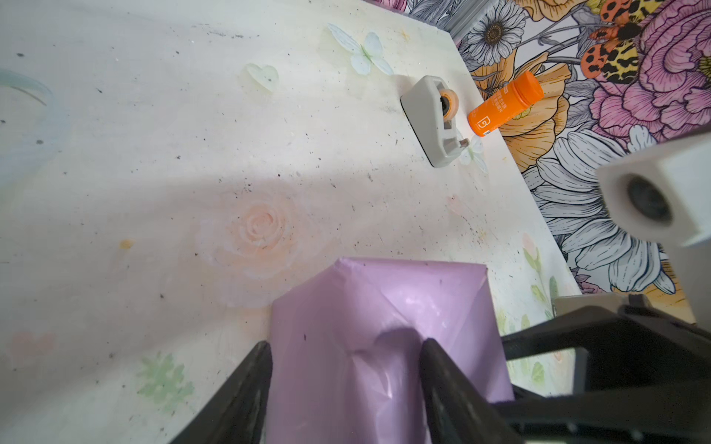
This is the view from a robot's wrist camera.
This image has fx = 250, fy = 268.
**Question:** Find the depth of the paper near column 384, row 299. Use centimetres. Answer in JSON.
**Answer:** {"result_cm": 9.9}

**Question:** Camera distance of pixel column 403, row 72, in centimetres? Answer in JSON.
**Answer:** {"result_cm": 42.4}

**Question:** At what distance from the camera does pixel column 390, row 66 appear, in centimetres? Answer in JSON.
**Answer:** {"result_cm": 40.8}

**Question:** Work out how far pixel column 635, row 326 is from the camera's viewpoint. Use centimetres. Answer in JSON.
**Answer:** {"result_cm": 11.3}

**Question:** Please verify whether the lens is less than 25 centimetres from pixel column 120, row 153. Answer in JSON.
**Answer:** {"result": true}

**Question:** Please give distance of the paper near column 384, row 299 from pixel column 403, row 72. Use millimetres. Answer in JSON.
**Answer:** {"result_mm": 422}

